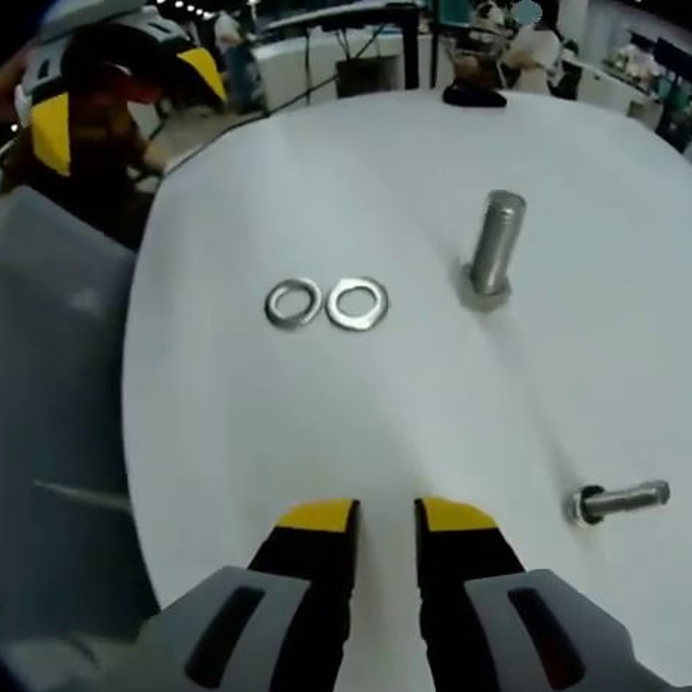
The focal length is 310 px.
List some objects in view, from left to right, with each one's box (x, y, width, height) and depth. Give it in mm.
- silver metal washer: [265, 279, 58, 51], 178 mm
- silver metal washer: [326, 277, 64, 55], 174 mm
- silver metal bolt: [470, 190, 56, 106], 116 mm

